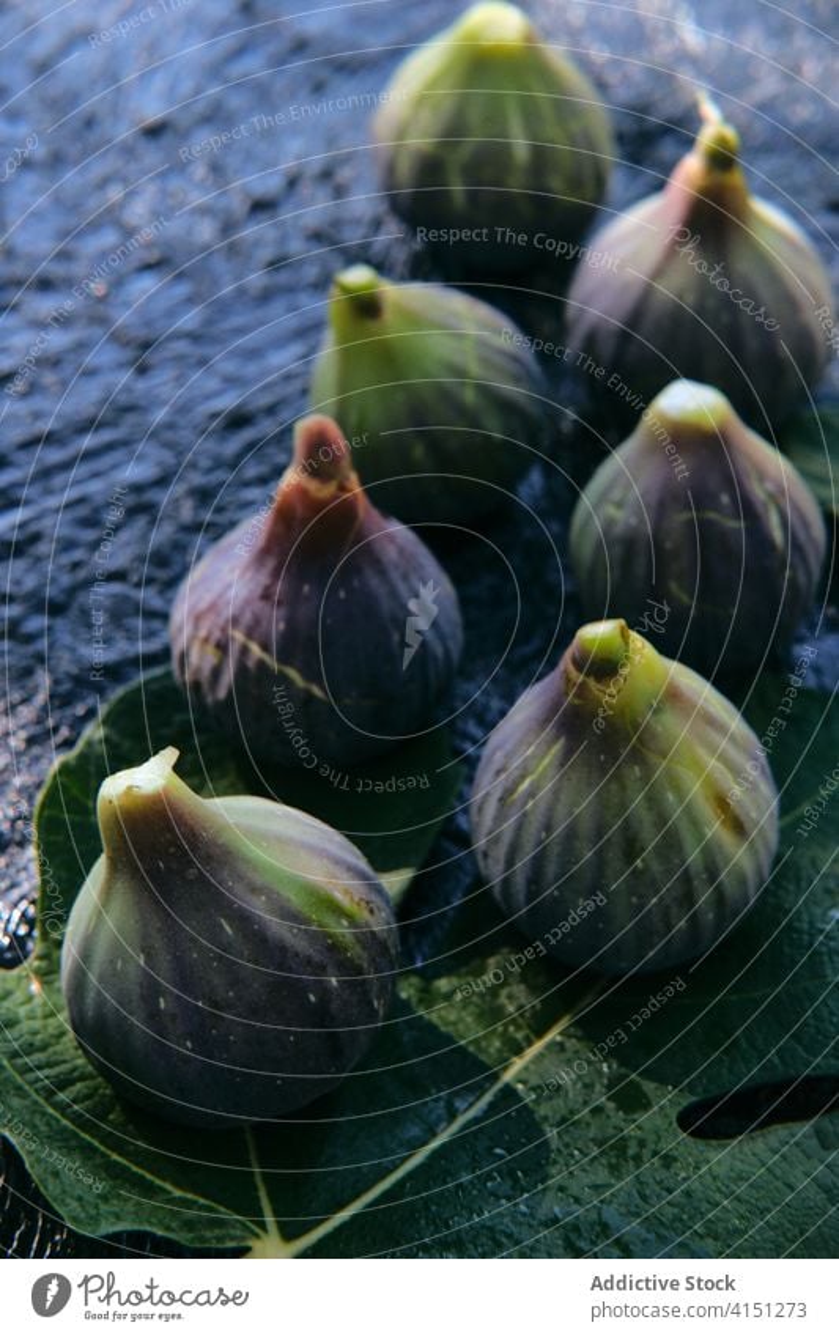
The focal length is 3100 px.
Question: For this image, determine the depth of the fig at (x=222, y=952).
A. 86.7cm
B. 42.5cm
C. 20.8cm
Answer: B.

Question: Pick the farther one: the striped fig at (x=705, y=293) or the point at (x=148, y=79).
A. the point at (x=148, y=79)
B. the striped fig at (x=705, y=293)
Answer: A.

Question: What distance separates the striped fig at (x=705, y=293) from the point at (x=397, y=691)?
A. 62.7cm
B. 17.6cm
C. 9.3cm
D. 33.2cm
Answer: C.

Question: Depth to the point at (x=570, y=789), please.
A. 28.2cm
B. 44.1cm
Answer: B.

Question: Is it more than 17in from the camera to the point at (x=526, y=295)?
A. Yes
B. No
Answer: A.

